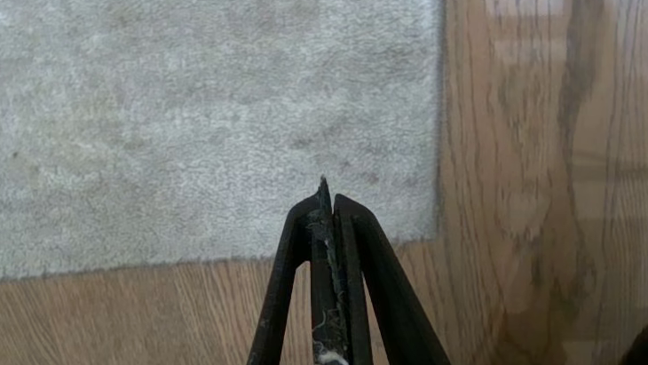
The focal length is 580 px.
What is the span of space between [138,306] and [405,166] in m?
0.267

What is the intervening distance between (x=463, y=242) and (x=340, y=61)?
19.0 centimetres

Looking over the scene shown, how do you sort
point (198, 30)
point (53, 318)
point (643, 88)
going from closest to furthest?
1. point (198, 30)
2. point (643, 88)
3. point (53, 318)

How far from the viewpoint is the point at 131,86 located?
434mm

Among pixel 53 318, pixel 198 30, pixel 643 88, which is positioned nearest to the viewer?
pixel 198 30

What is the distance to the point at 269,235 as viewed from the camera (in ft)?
1.535

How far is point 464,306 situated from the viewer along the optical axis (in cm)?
52.1

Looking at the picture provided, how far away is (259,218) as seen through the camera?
18.28 inches

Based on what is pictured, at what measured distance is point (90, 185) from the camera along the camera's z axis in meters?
0.456

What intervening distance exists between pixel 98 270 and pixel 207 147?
0.152 m

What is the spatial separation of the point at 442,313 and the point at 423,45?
237mm

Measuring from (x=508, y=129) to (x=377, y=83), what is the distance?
0.378 feet

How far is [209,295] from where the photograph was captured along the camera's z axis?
503 millimetres

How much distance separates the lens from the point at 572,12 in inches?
17.57

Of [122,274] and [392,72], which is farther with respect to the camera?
[122,274]

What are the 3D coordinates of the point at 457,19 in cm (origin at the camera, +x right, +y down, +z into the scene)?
(9.7, -11.8, 44.4)

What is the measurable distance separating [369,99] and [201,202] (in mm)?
156

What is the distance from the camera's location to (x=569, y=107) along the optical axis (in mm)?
469

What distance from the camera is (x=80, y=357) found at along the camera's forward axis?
20.39 inches

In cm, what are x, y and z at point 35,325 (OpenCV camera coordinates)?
(-27.1, 13.4, 50.5)

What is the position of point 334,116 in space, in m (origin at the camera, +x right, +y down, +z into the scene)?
(0.006, -0.048, 0.445)

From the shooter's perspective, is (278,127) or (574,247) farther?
(574,247)

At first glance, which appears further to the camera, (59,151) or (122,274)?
(122,274)
